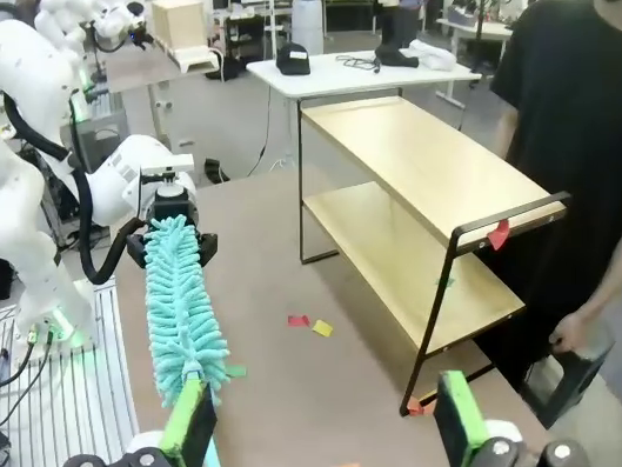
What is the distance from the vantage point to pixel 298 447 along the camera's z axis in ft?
1.88

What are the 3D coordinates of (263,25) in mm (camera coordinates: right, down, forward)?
(-490, -2296, 4343)

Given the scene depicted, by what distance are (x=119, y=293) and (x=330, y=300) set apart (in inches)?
17.70

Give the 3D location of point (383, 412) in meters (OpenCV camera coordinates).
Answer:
(0.113, 0.269, 0.608)

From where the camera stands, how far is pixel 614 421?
4.075 feet

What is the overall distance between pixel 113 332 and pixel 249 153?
200.4 cm

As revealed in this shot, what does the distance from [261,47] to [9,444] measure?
460.1cm

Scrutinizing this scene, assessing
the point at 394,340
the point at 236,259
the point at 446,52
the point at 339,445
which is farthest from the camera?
the point at 446,52

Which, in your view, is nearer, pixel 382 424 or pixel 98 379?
pixel 382 424

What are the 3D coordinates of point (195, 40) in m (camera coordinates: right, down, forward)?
(-0.579, -1.002, 2.014)

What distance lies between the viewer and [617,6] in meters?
0.47

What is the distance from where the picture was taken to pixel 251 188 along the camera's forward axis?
44.24 inches

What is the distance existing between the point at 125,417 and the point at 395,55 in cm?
192.1

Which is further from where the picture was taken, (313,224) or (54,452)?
(313,224)

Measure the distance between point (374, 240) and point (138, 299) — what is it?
1.618 feet

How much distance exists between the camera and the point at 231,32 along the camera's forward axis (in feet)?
14.10

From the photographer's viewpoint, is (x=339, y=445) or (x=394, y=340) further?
(x=394, y=340)

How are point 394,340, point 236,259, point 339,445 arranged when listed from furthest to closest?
point 236,259 → point 394,340 → point 339,445

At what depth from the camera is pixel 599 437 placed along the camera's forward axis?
1214mm

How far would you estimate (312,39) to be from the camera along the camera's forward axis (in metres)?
4.15

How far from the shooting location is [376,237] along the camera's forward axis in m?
0.69

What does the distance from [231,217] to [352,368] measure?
0.52m

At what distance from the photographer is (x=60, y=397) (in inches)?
30.61
